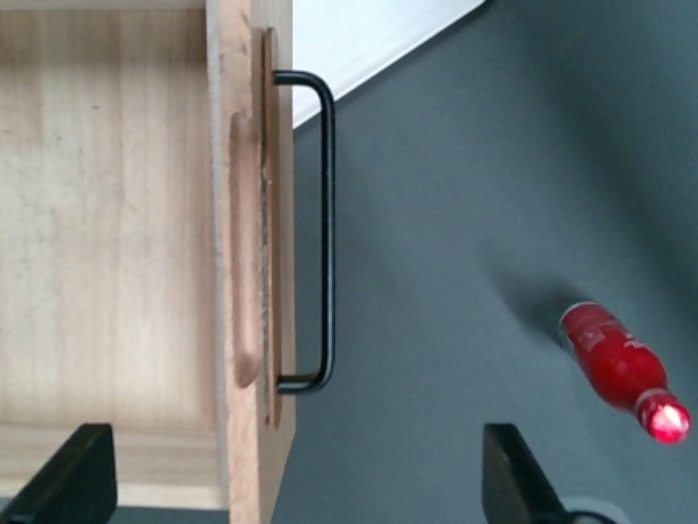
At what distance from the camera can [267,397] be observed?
323 millimetres

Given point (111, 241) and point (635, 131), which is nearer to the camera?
point (111, 241)

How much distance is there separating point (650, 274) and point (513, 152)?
165 mm

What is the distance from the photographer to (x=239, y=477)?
312 mm

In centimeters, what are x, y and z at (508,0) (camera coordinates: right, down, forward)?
(13.8, -22.6, 53.1)

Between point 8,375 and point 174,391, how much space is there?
0.11m

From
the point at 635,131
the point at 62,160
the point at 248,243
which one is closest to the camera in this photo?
the point at 248,243

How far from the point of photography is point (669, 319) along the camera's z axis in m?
0.58

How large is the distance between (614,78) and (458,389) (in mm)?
314

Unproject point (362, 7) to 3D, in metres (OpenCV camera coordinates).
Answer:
(0.011, -0.224, 0.538)

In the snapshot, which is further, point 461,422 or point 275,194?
point 461,422

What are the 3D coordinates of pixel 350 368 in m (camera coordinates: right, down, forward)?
(0.001, 0.102, 0.611)

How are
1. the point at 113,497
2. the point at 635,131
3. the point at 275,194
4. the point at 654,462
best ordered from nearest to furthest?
the point at 113,497 < the point at 275,194 < the point at 635,131 < the point at 654,462

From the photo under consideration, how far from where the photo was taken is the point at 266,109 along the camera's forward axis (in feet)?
0.97

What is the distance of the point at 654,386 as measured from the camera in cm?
42.7

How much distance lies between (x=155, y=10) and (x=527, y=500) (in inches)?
13.39

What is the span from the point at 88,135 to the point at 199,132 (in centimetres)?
6.9

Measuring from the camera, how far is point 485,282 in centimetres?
58.3

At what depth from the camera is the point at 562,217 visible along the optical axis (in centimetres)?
56.6

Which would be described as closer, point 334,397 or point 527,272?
point 527,272

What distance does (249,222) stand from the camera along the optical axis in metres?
0.29

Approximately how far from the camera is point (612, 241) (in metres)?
0.57

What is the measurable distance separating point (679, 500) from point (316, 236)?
0.42 m
